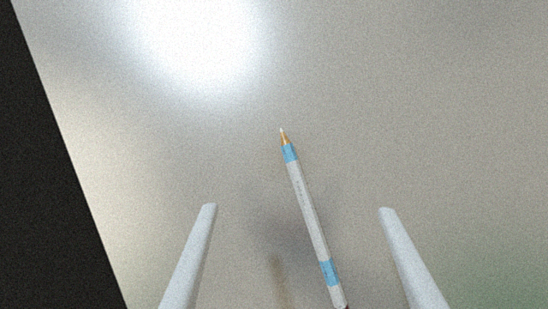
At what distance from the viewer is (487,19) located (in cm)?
18.4

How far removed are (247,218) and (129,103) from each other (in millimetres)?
122

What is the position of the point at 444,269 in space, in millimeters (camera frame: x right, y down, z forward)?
(120, 81, 183)

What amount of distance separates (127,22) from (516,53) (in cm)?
28.2

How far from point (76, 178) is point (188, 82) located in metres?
0.653

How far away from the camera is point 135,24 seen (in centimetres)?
19.4

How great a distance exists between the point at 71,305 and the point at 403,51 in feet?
2.338

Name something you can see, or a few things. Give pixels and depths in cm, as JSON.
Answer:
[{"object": "pencil", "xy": [312, 222], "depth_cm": 17.8}]

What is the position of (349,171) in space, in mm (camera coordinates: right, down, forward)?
(54, 12, 187)

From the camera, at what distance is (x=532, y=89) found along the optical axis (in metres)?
0.182

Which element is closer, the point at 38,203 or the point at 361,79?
the point at 361,79

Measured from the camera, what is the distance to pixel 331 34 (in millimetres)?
188

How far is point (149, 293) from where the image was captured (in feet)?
0.627

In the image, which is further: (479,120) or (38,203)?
(38,203)

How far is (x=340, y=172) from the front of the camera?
0.187 m

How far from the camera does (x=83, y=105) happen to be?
195mm

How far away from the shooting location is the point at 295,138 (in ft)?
0.618
